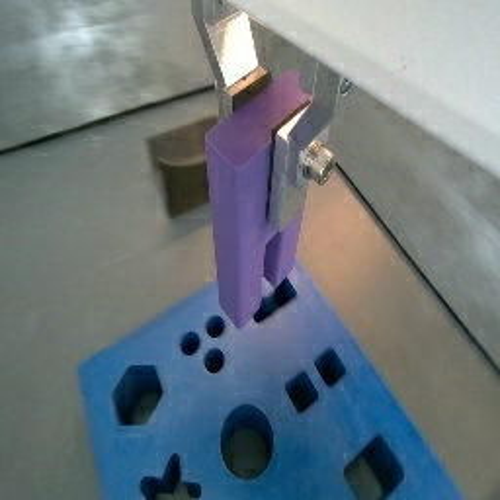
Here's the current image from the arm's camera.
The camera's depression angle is 49°.
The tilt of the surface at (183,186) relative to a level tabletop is 89°.
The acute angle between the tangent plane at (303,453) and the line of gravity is 89°.
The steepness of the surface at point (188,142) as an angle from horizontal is 51°.
